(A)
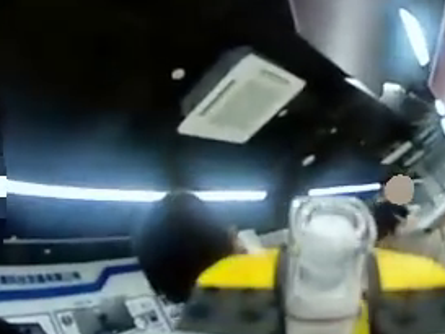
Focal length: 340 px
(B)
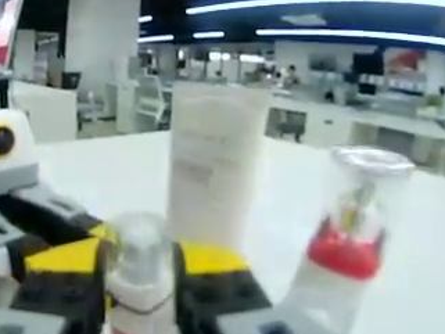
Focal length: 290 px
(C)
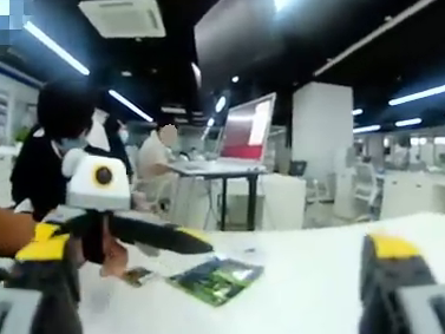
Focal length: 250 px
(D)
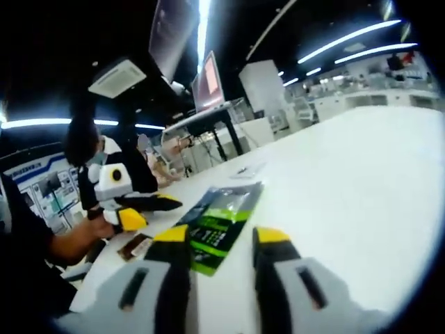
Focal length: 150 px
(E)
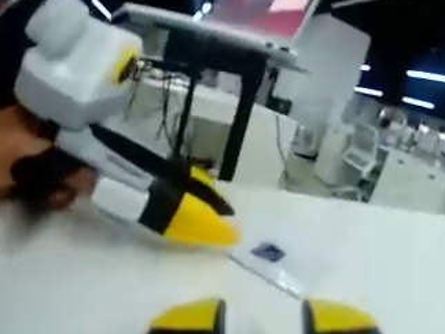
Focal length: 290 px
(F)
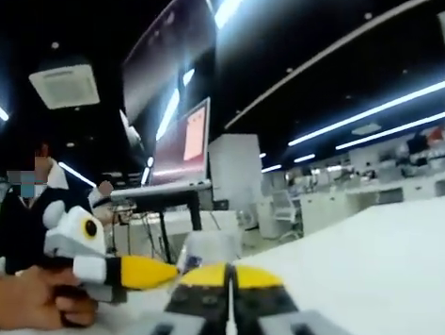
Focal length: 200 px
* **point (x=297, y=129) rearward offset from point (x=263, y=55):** 2.76 m.
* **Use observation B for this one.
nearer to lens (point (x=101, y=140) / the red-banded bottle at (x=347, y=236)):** The red-banded bottle at (x=347, y=236).
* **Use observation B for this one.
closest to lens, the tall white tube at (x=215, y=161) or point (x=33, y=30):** The tall white tube at (x=215, y=161).
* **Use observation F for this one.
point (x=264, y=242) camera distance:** 3.28 m.
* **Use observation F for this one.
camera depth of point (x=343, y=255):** 0.29 m.
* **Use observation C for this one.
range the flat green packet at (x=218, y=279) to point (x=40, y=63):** 5.86 m.
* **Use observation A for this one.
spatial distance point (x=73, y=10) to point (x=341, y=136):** 4.24 m.
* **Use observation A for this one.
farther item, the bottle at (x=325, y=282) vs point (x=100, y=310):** Point (x=100, y=310).
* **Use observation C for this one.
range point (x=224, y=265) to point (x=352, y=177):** 3.52 m.
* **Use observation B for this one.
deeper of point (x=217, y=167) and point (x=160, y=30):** Point (x=160, y=30).
